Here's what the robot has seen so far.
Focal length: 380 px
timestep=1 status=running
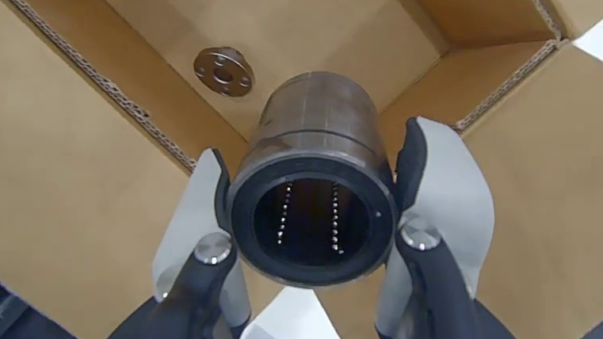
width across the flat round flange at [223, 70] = 5.4 cm
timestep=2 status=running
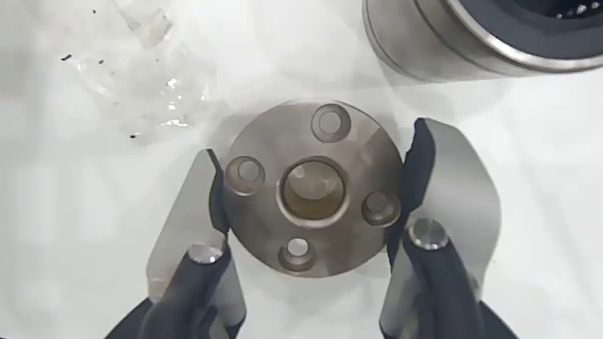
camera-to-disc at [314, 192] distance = 11.1 cm
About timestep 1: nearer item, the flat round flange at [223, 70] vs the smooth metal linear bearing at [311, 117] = The smooth metal linear bearing
